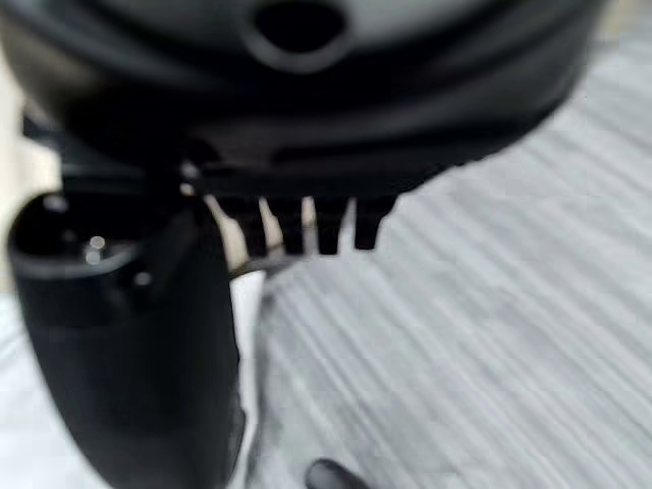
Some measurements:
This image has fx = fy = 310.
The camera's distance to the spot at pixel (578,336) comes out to 62.5 cm.
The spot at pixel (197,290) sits 7.0 cm from the camera.
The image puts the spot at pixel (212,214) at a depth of 7.7 cm.
